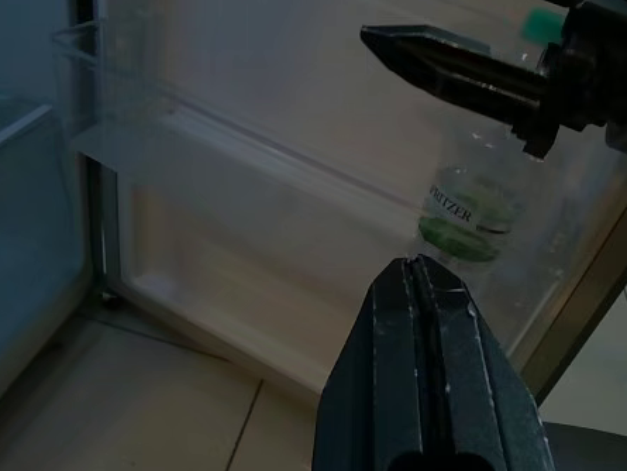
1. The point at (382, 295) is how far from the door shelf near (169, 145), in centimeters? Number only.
48.3
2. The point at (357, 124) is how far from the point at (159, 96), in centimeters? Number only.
20.1
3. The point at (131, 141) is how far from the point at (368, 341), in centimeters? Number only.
51.1
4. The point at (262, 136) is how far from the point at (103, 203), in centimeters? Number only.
25.5
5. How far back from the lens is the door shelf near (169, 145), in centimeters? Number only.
54.0
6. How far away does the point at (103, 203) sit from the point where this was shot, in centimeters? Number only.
67.2
